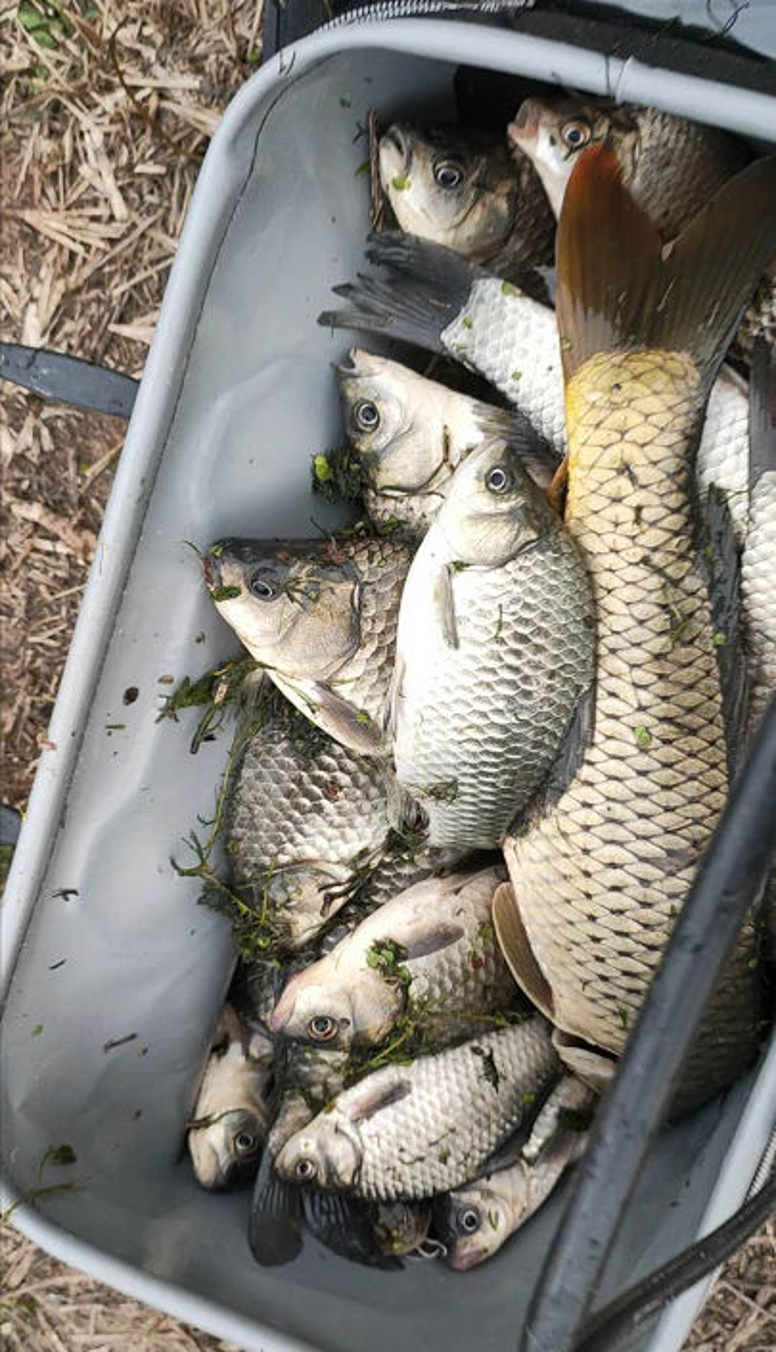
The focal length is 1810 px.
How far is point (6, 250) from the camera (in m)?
0.85
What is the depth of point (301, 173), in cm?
66.9
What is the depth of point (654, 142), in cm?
66.5
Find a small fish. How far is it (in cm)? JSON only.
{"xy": [518, 349], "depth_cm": 69.1}
